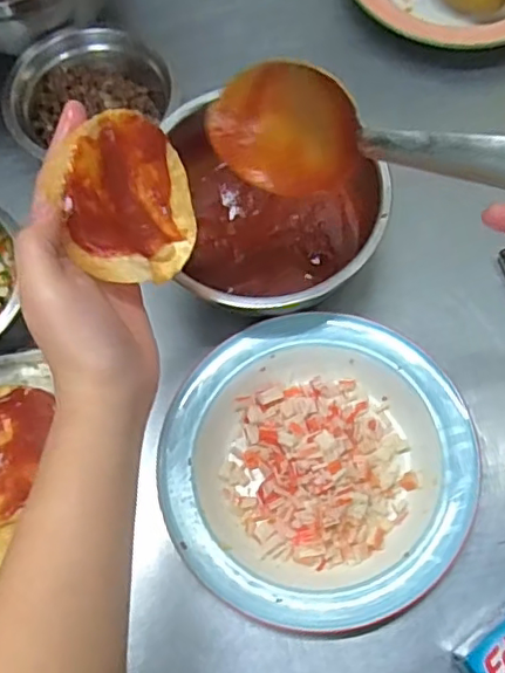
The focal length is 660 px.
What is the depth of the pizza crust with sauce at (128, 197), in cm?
36.6
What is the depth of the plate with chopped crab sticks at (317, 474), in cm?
45.7
